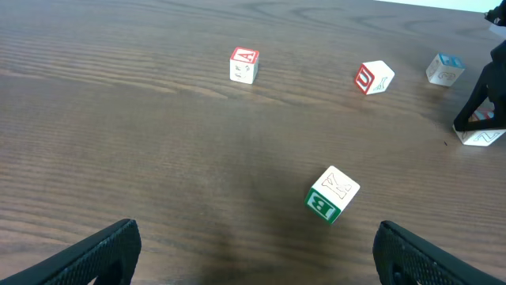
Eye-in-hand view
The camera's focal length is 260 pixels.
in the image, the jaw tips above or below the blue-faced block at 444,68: below
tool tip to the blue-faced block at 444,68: 380 mm
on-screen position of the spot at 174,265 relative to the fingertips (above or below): below
